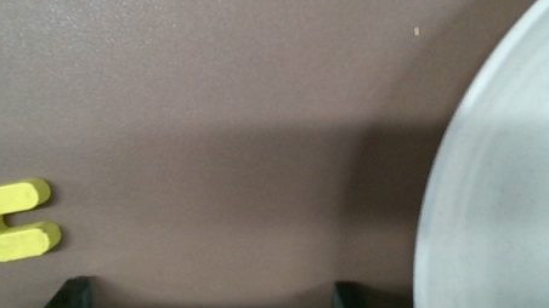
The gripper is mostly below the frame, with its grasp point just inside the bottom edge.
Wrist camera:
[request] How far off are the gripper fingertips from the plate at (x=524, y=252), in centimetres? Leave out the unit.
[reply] 10.0
